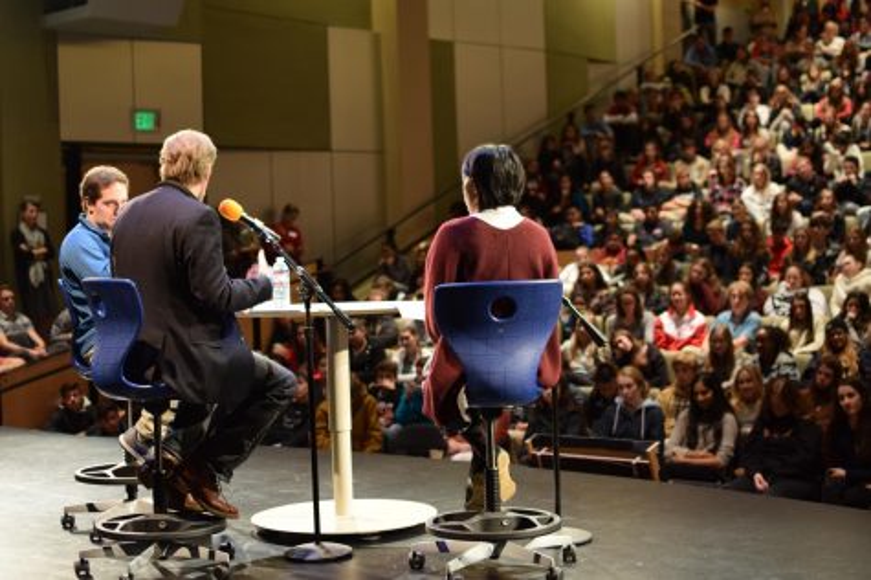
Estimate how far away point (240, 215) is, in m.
3.594
